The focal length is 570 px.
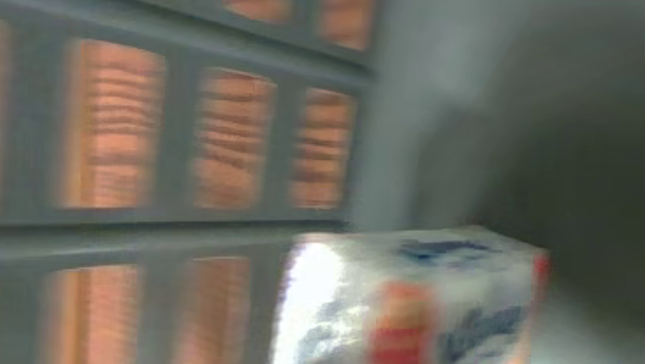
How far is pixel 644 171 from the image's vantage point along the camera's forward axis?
0.346 ft

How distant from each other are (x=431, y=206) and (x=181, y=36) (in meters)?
0.066

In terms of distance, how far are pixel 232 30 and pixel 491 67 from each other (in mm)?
56

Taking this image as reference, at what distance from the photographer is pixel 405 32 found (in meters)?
0.137

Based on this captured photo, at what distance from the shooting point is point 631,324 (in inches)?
4.17

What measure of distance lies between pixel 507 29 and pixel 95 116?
0.084 meters

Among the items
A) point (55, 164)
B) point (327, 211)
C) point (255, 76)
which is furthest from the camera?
point (327, 211)

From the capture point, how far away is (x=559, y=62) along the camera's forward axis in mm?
117

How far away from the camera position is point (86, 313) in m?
0.102

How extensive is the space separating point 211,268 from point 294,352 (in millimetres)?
35

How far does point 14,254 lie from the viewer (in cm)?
9.3

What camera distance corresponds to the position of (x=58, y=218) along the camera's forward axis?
0.096m

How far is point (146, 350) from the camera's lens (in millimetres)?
111

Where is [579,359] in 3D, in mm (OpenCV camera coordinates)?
(55, 38, 113)

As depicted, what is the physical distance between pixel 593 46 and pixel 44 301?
0.111 metres

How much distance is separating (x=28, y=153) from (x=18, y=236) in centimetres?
1.2

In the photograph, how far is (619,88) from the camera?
0.109 metres

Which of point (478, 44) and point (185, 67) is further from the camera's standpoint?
point (478, 44)

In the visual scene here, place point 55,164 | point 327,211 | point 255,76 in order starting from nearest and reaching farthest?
point 55,164 → point 255,76 → point 327,211

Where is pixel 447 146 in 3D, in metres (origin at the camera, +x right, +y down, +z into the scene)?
(0.030, -0.008, 0.133)

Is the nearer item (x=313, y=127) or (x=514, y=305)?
(x=514, y=305)

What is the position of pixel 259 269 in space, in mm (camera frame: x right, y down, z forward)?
(-13, 19, 127)

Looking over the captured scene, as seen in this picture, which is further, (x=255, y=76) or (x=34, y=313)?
(x=255, y=76)
